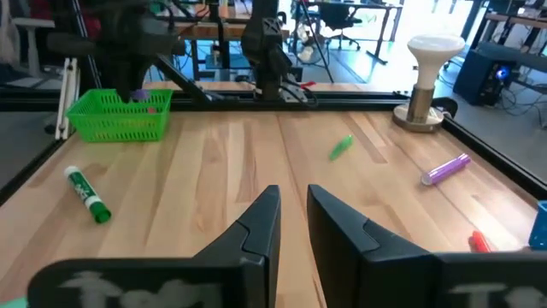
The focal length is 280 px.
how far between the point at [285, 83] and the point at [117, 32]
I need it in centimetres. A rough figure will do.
The distance is about 36 cm.
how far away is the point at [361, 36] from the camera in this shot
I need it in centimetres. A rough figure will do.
Estimated at 405 cm.
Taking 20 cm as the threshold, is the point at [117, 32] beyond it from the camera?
yep
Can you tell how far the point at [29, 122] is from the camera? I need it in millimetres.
Roughly 513 mm.
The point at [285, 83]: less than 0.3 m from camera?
nope
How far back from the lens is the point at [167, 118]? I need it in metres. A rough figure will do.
The point at [167, 118] sits about 0.51 m away.
